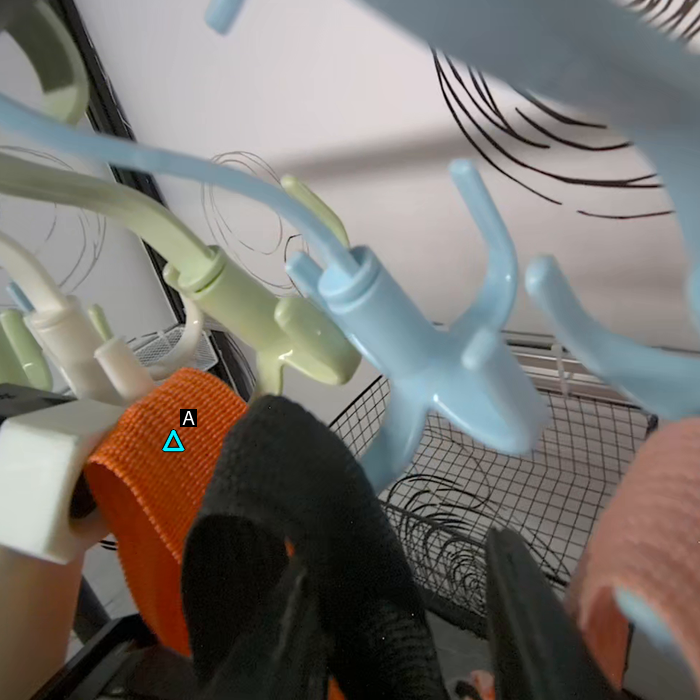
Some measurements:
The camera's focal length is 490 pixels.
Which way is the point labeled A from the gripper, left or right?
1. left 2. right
1

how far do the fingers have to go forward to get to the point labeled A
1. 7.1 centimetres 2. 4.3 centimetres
2

